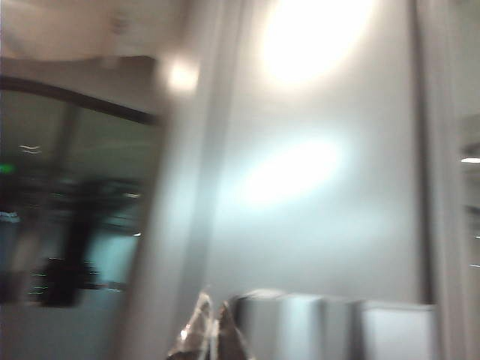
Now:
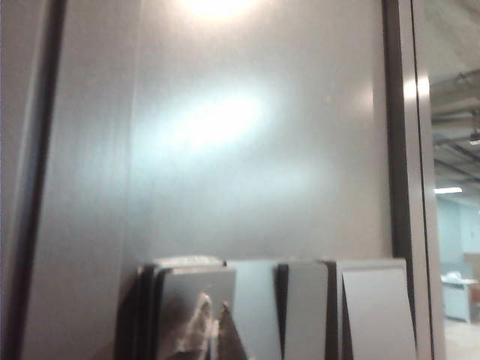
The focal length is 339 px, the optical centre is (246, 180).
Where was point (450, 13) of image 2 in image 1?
out of view
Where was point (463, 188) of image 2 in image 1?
out of view
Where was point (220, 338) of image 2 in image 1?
on the gripper
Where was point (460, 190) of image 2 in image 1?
out of view
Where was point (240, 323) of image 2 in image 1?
[284, 335]
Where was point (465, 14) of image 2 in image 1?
out of view
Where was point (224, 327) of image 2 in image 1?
on the gripper
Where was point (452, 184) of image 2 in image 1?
out of view
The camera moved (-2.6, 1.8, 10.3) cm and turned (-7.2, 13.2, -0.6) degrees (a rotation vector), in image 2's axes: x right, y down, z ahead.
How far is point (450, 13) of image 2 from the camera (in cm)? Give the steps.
Same point in image 1: out of view, so can't triangulate
Depth ≈ 192.0 cm
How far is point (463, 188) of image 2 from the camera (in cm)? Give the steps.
Same point in image 1: out of view, so can't triangulate
Depth ≈ 312.6 cm
